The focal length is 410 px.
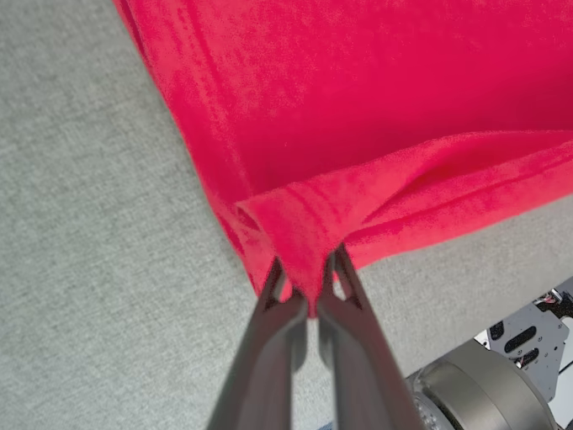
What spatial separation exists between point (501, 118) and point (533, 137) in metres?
0.014

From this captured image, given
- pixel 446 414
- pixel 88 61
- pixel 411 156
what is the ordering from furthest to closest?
pixel 446 414
pixel 411 156
pixel 88 61

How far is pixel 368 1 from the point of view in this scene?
12.2cm

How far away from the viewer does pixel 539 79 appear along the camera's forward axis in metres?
0.150

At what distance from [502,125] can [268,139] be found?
0.090 meters

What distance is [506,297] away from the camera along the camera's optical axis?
21.7 centimetres

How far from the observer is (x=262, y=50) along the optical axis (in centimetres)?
11.8

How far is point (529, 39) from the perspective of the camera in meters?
0.144

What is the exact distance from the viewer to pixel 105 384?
0.479ft

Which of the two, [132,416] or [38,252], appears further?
[132,416]

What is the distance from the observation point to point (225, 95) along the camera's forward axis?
11.9 centimetres

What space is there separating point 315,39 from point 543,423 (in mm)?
431

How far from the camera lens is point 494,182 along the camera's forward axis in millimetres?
150

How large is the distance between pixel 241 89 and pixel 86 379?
0.108 m

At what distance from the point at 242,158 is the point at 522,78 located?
0.363 ft

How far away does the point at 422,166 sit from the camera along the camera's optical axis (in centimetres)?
13.7

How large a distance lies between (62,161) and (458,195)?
0.129 metres

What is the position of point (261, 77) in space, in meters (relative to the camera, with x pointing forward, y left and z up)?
(0.121, 0.008, 0.041)

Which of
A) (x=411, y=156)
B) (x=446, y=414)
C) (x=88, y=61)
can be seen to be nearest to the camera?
(x=88, y=61)

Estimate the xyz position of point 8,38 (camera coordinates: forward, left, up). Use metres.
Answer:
(0.105, 0.072, 0.046)

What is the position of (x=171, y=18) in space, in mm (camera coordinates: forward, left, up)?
(107, 31, 52)

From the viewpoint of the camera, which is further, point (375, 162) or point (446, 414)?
point (446, 414)

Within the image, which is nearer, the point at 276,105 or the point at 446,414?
the point at 276,105
